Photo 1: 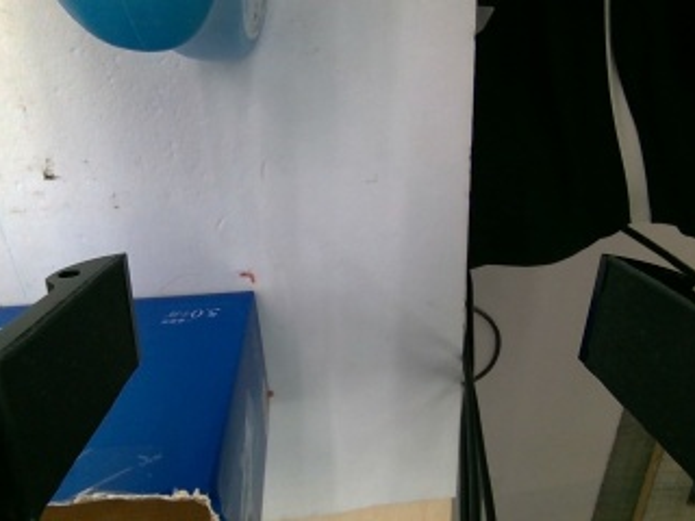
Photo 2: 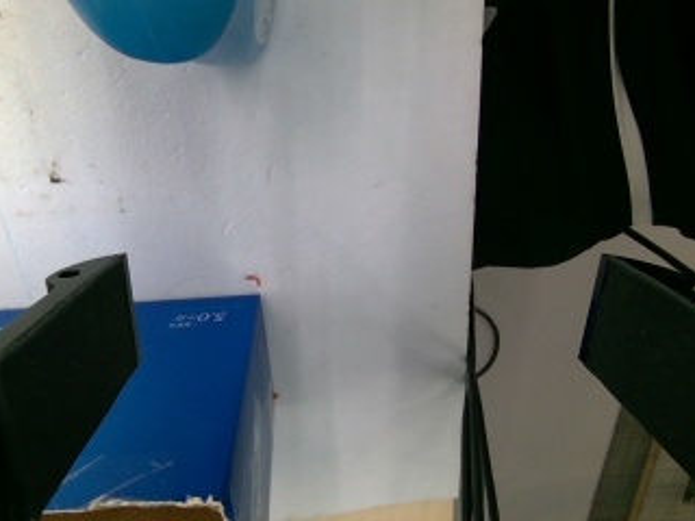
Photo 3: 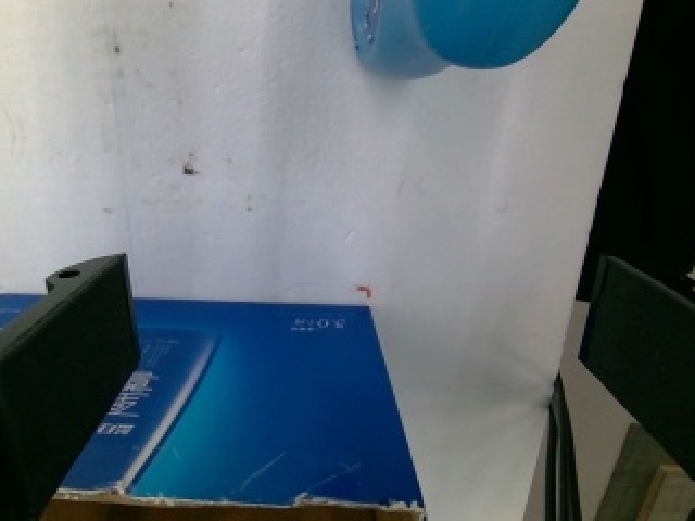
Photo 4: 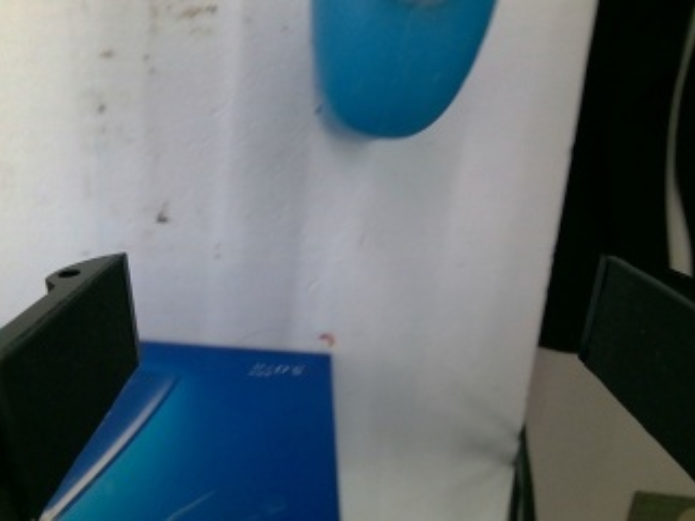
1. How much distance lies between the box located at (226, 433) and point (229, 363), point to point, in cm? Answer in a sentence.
A straight line from the box located at (226, 433) to point (229, 363) would be 7 centimeters long.
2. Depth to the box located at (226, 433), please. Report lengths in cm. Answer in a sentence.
The camera depth at the box located at (226, 433) is 23 centimeters.
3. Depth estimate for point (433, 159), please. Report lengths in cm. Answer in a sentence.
Point (433, 159) sits 30 centimeters from the camera.
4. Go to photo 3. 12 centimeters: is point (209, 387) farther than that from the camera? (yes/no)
Yes.
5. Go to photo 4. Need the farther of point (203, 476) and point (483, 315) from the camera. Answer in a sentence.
Of point (203, 476) and point (483, 315), the camera is farther from point (483, 315).
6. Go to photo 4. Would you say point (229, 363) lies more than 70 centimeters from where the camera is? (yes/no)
No.
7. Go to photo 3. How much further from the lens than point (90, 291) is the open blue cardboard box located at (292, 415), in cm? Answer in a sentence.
Along the depth axis, the open blue cardboard box located at (292, 415) lies beyond point (90, 291) by 13 centimeters.
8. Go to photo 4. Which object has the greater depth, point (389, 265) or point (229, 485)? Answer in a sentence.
Comparing how far point (389, 265) and point (229, 485) are from the camera, the farther is point (389, 265).
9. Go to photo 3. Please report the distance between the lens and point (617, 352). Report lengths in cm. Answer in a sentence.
The distance between the lens and point (617, 352) is 9 centimeters.
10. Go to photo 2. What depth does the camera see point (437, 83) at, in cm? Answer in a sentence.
The camera depth at point (437, 83) is 28 centimeters.
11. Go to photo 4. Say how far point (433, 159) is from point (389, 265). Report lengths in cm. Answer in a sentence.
The segment joining point (433, 159) and point (389, 265) has a length of 7 centimeters.
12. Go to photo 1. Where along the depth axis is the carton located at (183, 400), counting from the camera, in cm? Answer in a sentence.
The picture puts the carton located at (183, 400) at a depth of 21 centimeters.
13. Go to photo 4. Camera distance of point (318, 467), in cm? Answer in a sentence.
In camera coordinates, point (318, 467) has a depth of 21 centimeters.
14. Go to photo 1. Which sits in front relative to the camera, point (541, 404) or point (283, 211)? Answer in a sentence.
Of point (541, 404) and point (283, 211), the lower depth value goes to point (283, 211).
